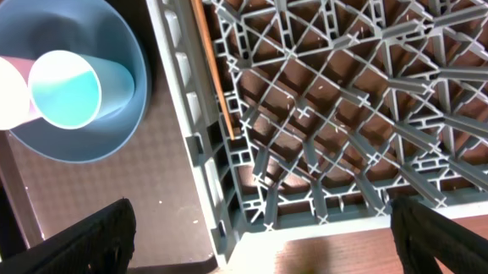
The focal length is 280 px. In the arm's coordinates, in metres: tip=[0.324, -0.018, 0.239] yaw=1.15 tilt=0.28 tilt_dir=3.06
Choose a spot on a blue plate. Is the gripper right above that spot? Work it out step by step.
Blue plate: pixel (52, 16)
Spot straight below the gripper: (277, 116)
Offset right in the picture ≈ -0.277 m
Offset up in the picture ≈ 0.119 m
Picture right, in the arm's axes = (cos(yaw), sin(yaw)) = (cos(1.15), sin(1.15)) = (0.408, 0.913)
Picture up, in the arm's axes = (-sin(yaw), cos(yaw)) = (-0.913, 0.408)
Move = offset right * picture right + offset up * picture up = -0.277 * (0.408, 0.913) + 0.119 * (-0.913, 0.408) = (-0.222, -0.204) m
New position = tip + move = (0.324, -0.018) + (-0.222, -0.204) = (0.102, -0.222) m
Distance to move = sqrt((-0.222)^2 + (-0.204)^2) = 0.301 m
Lined up (within 0.02 m)? 0.301 >= 0.02, so no
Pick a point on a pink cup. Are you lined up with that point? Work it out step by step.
Pink cup: pixel (12, 109)
Spot straight below the gripper: (277, 116)
Offset right in the picture ≈ -0.272 m
Offset up in the picture ≈ 0.014 m
Picture right, in the arm's axes = (cos(yaw), sin(yaw)) = (cos(1.15), sin(1.15)) = (0.408, 0.913)
Picture up, in the arm's axes = (-sin(yaw), cos(yaw)) = (-0.913, 0.408)
Move = offset right * picture right + offset up * picture up = -0.272 * (0.408, 0.913) + 0.014 * (-0.913, 0.408) = (-0.124, -0.243) m
New position = tip + move = (0.324, -0.018) + (-0.124, -0.243) = (0.200, -0.261) m
Distance to move = sqrt((-0.124)^2 + (-0.243)^2) = 0.273 m
Lined up (within 0.02 m)? 0.273 >= 0.02, so no
